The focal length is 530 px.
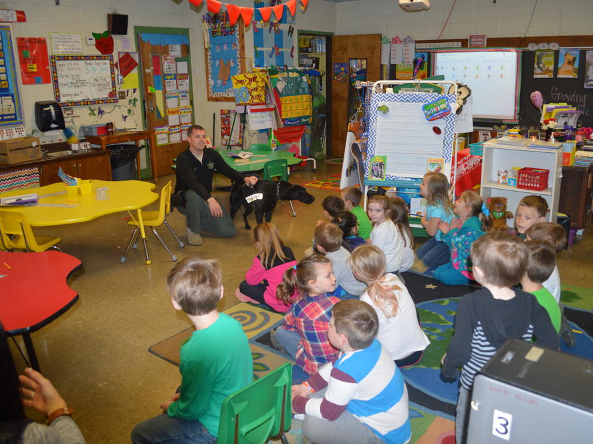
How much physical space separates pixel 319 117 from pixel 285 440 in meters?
8.84

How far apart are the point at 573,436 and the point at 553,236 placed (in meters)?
2.81

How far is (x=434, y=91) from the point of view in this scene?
564cm

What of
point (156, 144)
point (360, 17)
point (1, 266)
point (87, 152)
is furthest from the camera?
point (360, 17)

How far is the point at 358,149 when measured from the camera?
6.48m

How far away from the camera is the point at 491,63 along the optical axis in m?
7.73

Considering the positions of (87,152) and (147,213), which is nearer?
(147,213)

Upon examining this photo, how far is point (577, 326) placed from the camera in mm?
3817

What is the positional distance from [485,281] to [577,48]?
20.7 ft

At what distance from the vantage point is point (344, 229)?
4331 mm

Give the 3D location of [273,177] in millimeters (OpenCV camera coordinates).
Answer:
(-295, -584, 6940)

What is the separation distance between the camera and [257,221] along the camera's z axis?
616 centimetres

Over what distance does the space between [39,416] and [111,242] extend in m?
3.07

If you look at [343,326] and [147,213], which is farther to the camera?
[147,213]

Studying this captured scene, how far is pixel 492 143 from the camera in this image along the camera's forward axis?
5.36 meters

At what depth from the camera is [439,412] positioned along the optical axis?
2.89m

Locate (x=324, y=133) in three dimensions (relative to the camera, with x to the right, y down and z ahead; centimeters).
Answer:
(58, -183, 1100)

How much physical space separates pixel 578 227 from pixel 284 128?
182 inches

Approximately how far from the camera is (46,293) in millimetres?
2830

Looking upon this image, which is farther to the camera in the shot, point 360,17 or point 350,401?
point 360,17

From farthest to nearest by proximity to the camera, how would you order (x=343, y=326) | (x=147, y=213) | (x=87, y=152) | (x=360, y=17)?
(x=360, y=17)
(x=87, y=152)
(x=147, y=213)
(x=343, y=326)

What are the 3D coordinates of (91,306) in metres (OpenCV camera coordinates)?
(-1.67, 0.69, 4.38)

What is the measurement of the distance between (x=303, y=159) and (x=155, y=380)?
5.21 m
